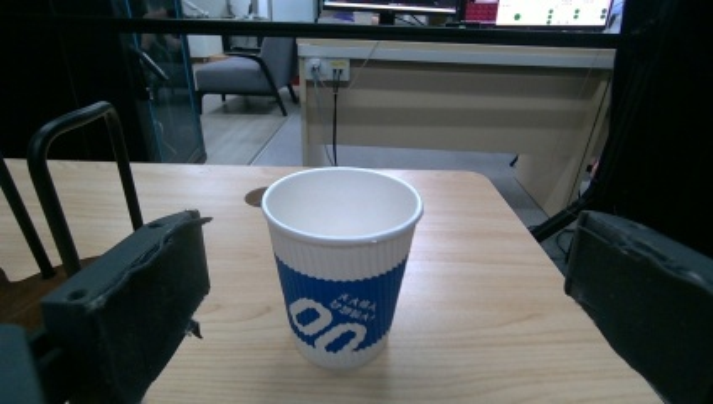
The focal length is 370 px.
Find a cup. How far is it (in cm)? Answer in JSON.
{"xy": [340, 266], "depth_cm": 15.7}
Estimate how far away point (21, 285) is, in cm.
23.4
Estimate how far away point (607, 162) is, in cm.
115.0
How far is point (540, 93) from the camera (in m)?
1.445
